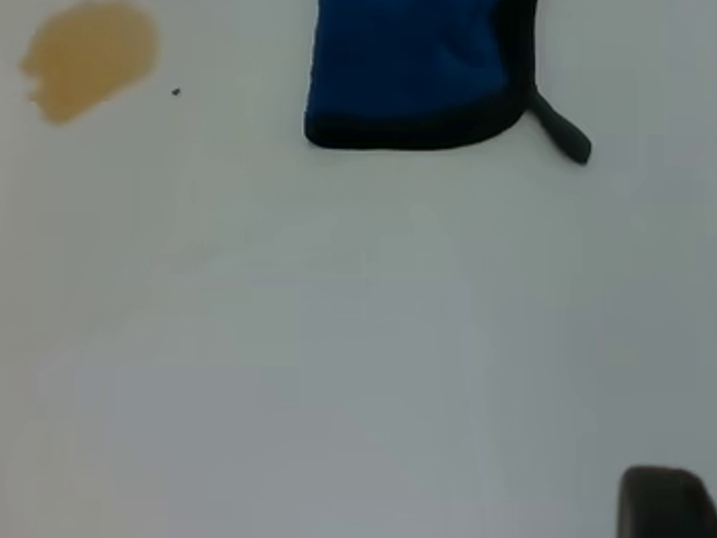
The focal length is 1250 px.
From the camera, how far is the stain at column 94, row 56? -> The depth is 61.1cm.
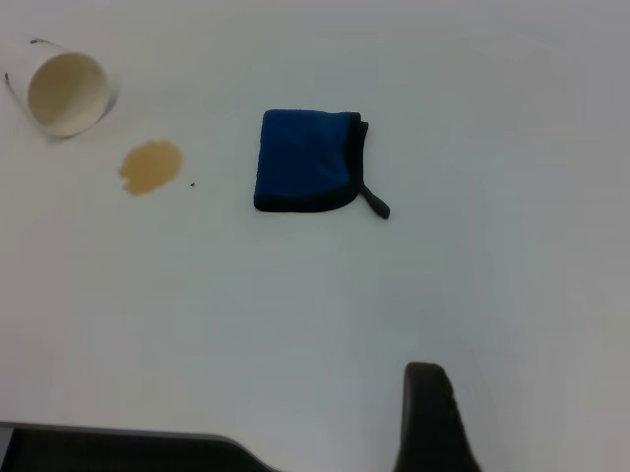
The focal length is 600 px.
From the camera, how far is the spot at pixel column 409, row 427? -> The depth is 9.9cm.
